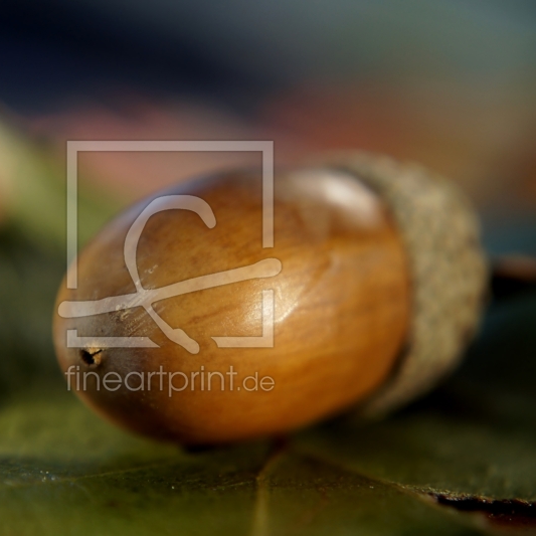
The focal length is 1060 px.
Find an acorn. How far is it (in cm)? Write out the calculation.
Position in the image: (274, 303)
Edges: (56, 348), (482, 254)
Size in the image = sqrt((482 - 56)^2 + (348 - 254)^2) = 436 px
True size: about 2.4 cm
Distance = focal length * true size / size in the image = 1060 * 2.4 / 436 = 5.8 cm
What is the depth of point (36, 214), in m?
0.086
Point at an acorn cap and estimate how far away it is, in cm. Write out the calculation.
Position in the image: (430, 273)
Edges: (418, 166), (434, 385)
Size in the image = sqrt((434 - 418)^2 + (385 - 166)^2) = 220 px
True size: about 1.4 cm
Distance = focal length * true size / size in the image = 1060 * 1.4 / 220 = 6.7 cm
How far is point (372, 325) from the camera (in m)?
0.061
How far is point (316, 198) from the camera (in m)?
0.062
